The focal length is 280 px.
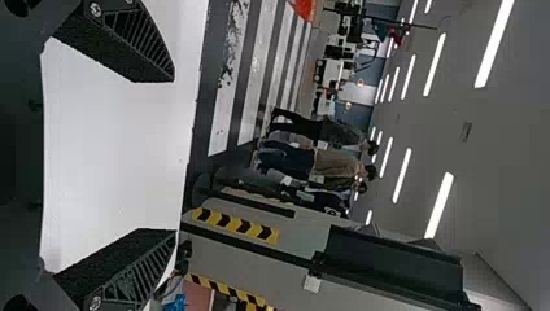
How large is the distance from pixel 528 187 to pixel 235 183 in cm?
256.5

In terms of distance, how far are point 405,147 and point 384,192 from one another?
146.3cm

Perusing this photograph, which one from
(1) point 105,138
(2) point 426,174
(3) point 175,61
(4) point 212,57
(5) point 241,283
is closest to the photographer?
(1) point 105,138

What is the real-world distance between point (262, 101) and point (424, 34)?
5.74 metres

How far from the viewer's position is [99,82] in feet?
1.28

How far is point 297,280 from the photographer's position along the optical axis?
7.792 feet

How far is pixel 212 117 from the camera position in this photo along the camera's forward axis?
245.4 centimetres

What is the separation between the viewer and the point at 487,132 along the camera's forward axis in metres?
3.14

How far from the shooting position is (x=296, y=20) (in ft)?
15.17

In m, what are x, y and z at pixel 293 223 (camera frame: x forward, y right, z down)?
(2.582, 0.132, 0.635)

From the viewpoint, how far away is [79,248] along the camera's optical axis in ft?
1.39

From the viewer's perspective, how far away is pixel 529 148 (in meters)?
2.41

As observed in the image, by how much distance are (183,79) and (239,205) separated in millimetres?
2161

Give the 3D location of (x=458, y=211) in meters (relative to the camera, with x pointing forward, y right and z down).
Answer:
(3.324, 2.129, 0.686)

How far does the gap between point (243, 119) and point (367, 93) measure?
336.92 inches

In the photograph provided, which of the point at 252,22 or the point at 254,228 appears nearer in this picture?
the point at 254,228

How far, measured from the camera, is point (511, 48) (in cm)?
308.3

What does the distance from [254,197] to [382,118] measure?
853.0cm

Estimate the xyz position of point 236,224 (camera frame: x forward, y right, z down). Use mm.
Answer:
(2430, -368, 610)

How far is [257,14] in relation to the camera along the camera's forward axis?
2.92 meters

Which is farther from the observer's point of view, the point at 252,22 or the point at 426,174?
the point at 426,174

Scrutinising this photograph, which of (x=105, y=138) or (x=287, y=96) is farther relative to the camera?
(x=287, y=96)

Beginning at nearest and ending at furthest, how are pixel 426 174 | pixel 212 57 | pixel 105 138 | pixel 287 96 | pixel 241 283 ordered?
pixel 105 138 < pixel 212 57 < pixel 241 283 < pixel 426 174 < pixel 287 96
